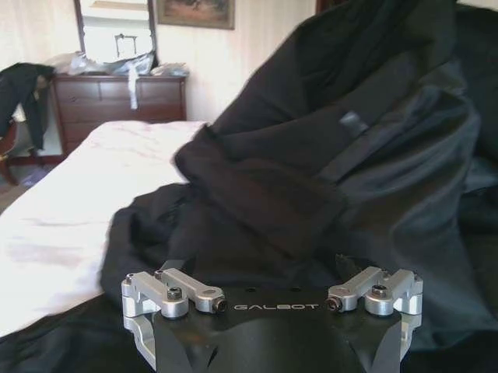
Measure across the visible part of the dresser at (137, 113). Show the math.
Real size ~ 114.6 cm
Endpoints: (55, 115), (185, 112)
Apparent size = sqrt((185 - 55)**2 + (115 - 112)**2) = 130 px
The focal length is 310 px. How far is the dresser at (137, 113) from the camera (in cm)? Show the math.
Distance = focal length * real size / apparent size = 310 * 114.6 / 130 = 273.3 cm
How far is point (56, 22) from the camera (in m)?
2.844
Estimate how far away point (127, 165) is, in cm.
77.1
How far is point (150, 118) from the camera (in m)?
2.912
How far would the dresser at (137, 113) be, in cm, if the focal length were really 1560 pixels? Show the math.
Distance = focal length * real size / apparent size = 1560 * 114.6 / 130 = 1375.2 cm
